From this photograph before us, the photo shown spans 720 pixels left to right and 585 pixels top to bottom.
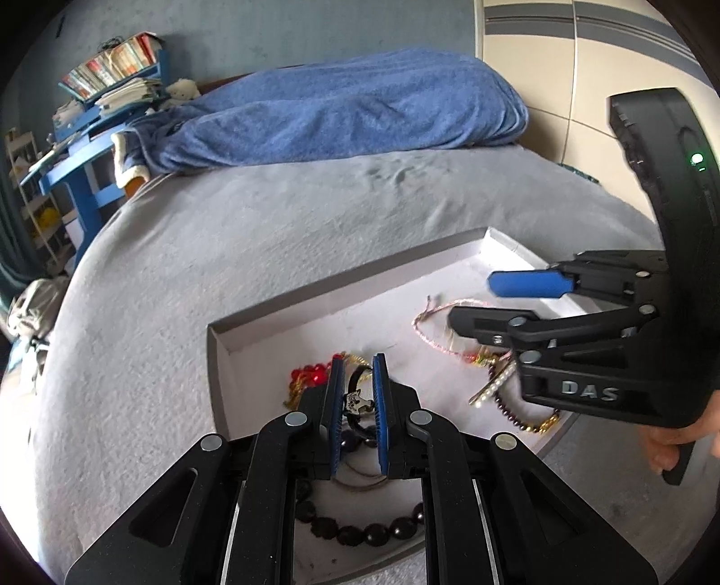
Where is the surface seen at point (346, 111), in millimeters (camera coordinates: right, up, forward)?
(-40, 538, 671)

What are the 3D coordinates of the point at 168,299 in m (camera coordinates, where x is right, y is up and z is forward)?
(-0.220, -0.002, 0.265)

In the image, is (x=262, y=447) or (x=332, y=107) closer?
(x=262, y=447)

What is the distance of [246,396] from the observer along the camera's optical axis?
0.182 meters

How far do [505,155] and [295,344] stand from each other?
33.92 inches

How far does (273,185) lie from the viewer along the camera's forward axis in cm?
51.2

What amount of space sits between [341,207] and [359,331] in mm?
241

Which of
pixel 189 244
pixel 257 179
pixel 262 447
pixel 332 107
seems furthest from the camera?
pixel 332 107

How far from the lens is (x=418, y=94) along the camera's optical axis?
0.714 meters

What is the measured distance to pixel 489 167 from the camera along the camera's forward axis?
595 mm

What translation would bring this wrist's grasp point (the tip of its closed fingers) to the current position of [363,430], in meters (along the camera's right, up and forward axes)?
(0.002, -0.043, 0.019)

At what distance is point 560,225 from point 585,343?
16.14 inches

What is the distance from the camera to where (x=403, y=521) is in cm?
11.0

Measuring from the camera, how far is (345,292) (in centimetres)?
23.3

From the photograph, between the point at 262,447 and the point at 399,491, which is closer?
the point at 262,447

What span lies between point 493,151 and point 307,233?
28.89 inches

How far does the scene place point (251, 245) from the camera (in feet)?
1.106

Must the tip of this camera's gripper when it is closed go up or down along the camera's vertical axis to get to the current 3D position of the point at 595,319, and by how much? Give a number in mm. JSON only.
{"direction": "up", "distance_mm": 26}

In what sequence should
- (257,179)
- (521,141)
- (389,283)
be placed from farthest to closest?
(521,141) > (257,179) > (389,283)

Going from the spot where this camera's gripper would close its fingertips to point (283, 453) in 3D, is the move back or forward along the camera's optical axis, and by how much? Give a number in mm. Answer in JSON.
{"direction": "back", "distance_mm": 72}

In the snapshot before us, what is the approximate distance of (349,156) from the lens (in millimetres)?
722

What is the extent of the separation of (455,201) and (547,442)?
0.380m

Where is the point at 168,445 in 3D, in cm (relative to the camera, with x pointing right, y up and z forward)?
(-14.1, -10.9, 14.6)

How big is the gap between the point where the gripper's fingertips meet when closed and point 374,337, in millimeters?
89

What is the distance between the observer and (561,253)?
0.309m

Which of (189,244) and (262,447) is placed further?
(189,244)

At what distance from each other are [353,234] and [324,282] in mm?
144
